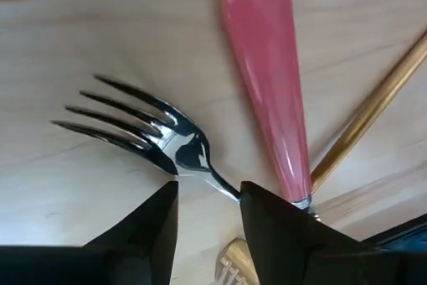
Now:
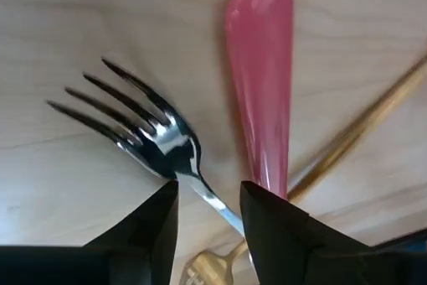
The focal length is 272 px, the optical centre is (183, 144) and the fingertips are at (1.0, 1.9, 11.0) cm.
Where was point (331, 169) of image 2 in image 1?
[356, 142]
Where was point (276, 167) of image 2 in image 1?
[296, 148]
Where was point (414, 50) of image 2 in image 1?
out of view
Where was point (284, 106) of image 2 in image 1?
[295, 89]
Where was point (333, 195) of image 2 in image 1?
[362, 168]
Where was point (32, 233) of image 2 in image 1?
[72, 235]
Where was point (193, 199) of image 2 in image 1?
[210, 191]
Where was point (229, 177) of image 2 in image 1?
[248, 164]
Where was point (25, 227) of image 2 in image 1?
[64, 230]
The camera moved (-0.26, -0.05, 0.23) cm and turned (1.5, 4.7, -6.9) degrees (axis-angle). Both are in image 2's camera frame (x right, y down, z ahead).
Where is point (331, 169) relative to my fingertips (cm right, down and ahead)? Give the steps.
In image 1: (356, 142)
Lens distortion: small
With the camera's turn undone = (356, 142) rotated by (-1.5, -4.7, 6.9) degrees = (325, 168)
Disparity in x = 325 - 331 = -6 px, too small to triangulate
Depth ≈ 13.9 cm
Right of the camera = (x - centre x) · depth / focal length = (331 - 183) · 13.9 / 272 = 7.6 cm
Down from the camera = (y - centre y) · depth / focal length = (169 - 144) · 13.9 / 272 = 1.3 cm
From the fingertips = (right, down, depth) - fingertips = (7.6, 1.3, 13.9) - (1.0, 1.9, 11.0) = (6.6, -0.6, 2.9) cm
If I closed now, would that point be between the fingertips? no
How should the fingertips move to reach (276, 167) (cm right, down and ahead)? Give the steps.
In image 1: (296, 148)
Lens distortion: small
With the camera's turn undone = (296, 148) rotated by (-1.5, -4.7, 6.9) degrees = (269, 167)
Disparity in x = 269 - 276 = -7 px, too small to triangulate
Depth ≈ 11.5 cm
Right of the camera = (x - centre x) · depth / focal length = (276 - 183) · 11.5 / 272 = 3.9 cm
Down from the camera = (y - centre y) · depth / focal length = (167 - 144) · 11.5 / 272 = 1.0 cm
From the fingertips = (right, down, depth) - fingertips = (3.9, 1.0, 11.5) - (1.0, 1.9, 11.0) = (2.9, -0.9, 0.5) cm
If I closed now, would that point be between the fingertips? maybe
